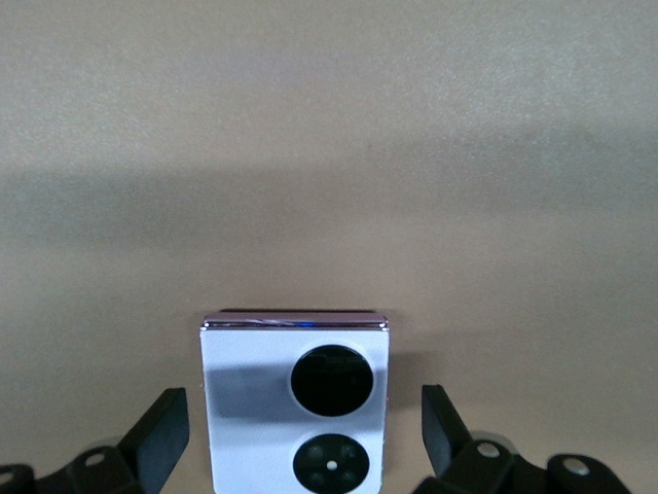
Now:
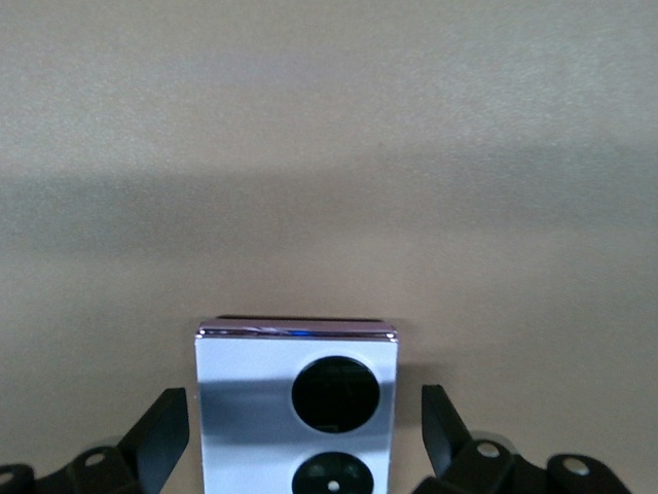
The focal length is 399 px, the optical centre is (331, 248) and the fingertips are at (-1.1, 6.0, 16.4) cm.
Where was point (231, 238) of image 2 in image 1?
[232, 236]
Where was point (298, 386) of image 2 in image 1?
[297, 373]
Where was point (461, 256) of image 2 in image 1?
[448, 250]
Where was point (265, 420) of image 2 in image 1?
[267, 404]
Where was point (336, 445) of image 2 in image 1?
[334, 427]
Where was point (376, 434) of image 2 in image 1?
[371, 417]
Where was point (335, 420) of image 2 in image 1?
[332, 404]
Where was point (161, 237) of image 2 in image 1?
[166, 236]
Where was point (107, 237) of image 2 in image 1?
[115, 237]
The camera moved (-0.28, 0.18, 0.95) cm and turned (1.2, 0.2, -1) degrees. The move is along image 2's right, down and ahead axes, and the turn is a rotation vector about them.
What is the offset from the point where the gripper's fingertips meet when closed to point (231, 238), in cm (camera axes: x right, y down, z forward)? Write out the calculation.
In image 1: (232, 236)
Lens distortion: small
Without the rotation = (232, 236) rotated by (-1.2, -0.2, 1) degrees = (231, 243)
Shift in y = 243 - 238 = 5 px, too small to triangulate
Depth by eye: about 14.6 cm
Right of the camera = (x - centre x) * depth / focal length = (231 - 331) * 14.6 / 399 = -3.7 cm
Down from the camera = (y - centre y) * depth / focal length = (238 - 248) * 14.6 / 399 = -0.4 cm
From the fingertips = (right, down, depth) - fingertips = (-3.7, -0.4, 14.6) - (-1.1, 6.0, 16.4) = (-2.6, -6.4, -1.8) cm
Between the fingers? no
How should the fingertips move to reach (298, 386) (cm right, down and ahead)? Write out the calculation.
In image 1: (297, 373)
Lens distortion: small
Without the rotation = (297, 373) rotated by (-1.2, -0.2, 1) degrees = (293, 382)
Shift in x = 293 - 298 = -5 px, too small to triangulate
Depth by eye: about 14.1 cm
Right of the camera = (x - centre x) * depth / focal length = (298 - 331) * 14.1 / 399 = -1.2 cm
Down from the camera = (y - centre y) * depth / focal length = (386 - 248) * 14.1 / 399 = 4.9 cm
From the fingertips = (right, down, depth) - fingertips = (-1.2, 4.9, 14.1) - (-1.1, 6.0, 16.4) = (-0.1, -1.1, -2.3) cm
Between the fingers? maybe
